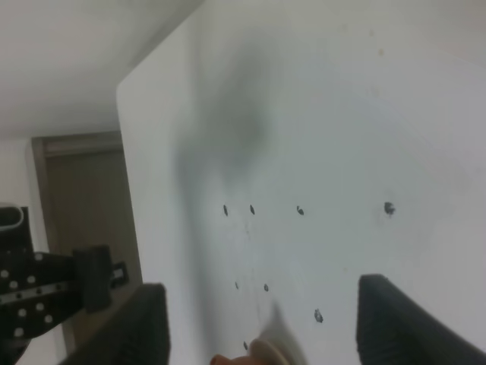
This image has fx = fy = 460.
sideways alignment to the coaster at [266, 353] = Right by 21 mm.
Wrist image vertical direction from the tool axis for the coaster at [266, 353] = Down.
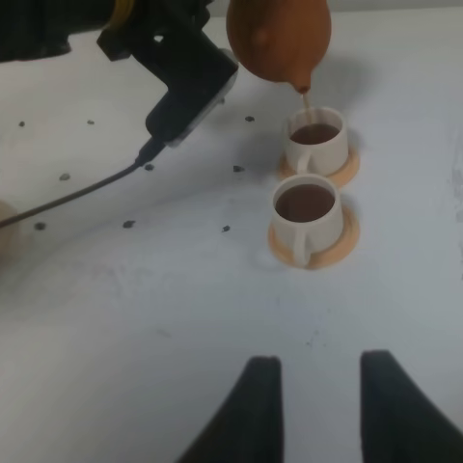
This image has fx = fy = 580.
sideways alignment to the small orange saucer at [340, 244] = Right by 32 mm.
